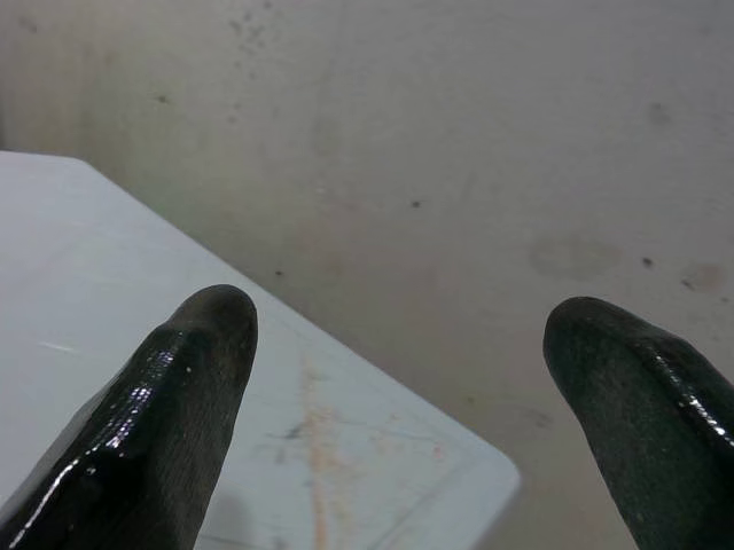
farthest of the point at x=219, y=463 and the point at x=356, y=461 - The point at x=356, y=461
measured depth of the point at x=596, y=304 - 4in
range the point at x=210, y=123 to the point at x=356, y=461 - 27in
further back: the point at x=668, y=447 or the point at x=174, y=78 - The point at x=174, y=78
